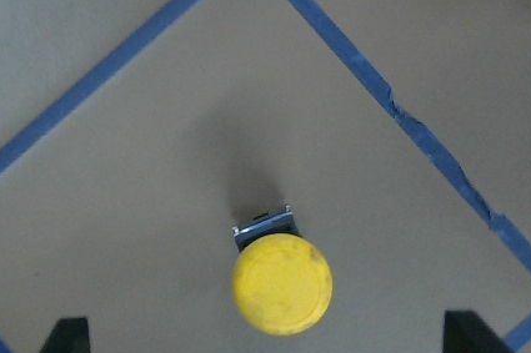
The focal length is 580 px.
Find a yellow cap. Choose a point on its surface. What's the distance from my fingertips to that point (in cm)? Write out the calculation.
Where the fingertips would meet: at (262, 327), depth ≈ 16.0 cm
Yellow cap: at (282, 273), depth ≈ 22.5 cm
Forward = object depth - fingertip depth = 22.5 - 16.0 = 6.5 cm
Right of the fingertips ≈ 1.3 cm
Down from the fingertips ≈ 0.3 cm
Distance = √(forward² + right² + down²) = √(6.5² + 1.3² + 0.3²) = 6.6 cm
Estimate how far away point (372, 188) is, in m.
0.295
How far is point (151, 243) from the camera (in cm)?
30.1
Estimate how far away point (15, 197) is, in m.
0.306
